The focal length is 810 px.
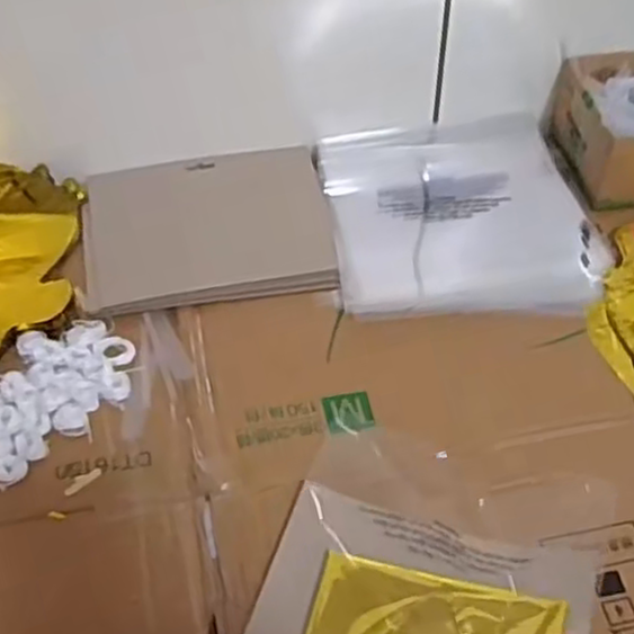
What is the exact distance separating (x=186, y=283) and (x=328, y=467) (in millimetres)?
213

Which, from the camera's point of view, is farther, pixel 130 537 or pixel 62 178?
pixel 62 178

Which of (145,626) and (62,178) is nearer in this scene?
(145,626)

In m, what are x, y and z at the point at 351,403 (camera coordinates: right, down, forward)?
(0.025, 0.063, 0.576)

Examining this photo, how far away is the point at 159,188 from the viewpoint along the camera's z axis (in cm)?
72.1

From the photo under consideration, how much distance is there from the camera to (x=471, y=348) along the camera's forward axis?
1.984 feet

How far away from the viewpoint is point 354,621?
0.457 metres

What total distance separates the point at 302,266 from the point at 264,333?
0.078 metres

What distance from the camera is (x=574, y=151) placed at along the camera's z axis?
2.492ft

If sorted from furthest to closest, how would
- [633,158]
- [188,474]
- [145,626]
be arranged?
[633,158], [188,474], [145,626]

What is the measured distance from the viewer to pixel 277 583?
482 millimetres

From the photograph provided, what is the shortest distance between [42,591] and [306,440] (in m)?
0.193

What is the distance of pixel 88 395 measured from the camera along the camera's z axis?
1.892ft

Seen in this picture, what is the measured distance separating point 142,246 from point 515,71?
0.360 metres

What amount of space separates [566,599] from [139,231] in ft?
1.450

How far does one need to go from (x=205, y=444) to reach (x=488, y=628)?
22.5 cm

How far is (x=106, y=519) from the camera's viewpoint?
0.521 meters

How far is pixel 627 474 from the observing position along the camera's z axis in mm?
527

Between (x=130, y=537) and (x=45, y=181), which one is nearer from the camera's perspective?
(x=130, y=537)

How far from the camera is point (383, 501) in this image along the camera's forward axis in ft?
1.702

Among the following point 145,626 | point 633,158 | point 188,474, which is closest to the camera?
point 145,626

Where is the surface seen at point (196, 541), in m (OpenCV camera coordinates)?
(-0.077, 0.144, 0.508)

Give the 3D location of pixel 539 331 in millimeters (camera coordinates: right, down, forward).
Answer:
(170, 13, 618)
